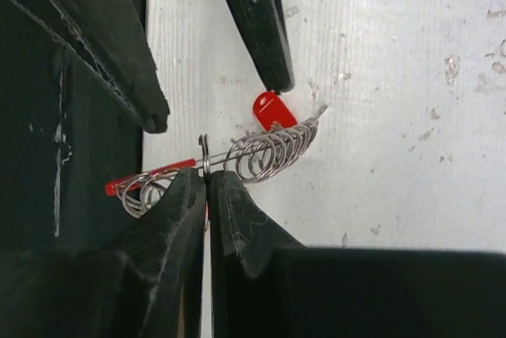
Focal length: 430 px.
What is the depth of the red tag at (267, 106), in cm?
31.5
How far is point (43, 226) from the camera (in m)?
0.346
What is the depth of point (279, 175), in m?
0.327
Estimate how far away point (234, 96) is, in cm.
32.7
